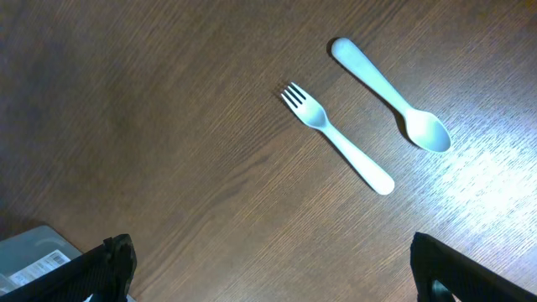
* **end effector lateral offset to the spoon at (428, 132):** right: 7 in
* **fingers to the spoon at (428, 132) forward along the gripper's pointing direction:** 8 in
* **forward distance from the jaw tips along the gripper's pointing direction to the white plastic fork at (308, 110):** 8 in
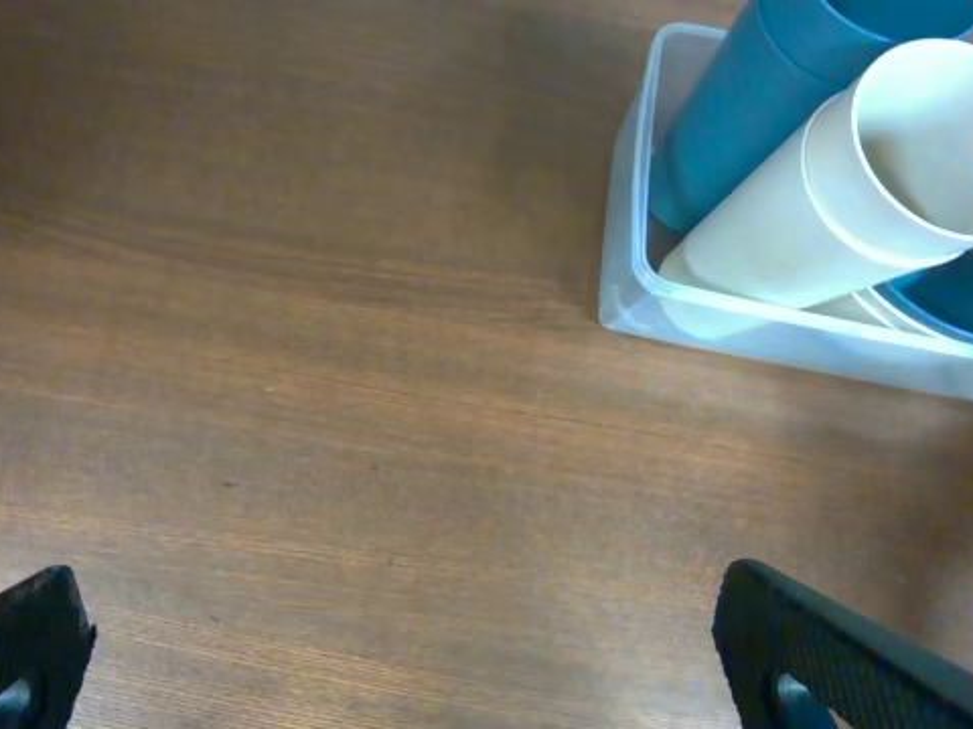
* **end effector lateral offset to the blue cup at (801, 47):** right: 7 in
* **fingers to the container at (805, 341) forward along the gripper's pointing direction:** 11 in
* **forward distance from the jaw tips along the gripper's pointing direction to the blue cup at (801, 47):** 10 in
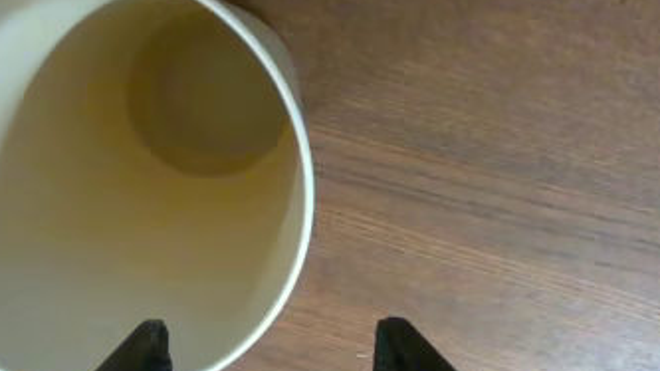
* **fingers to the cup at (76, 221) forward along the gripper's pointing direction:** 4 in
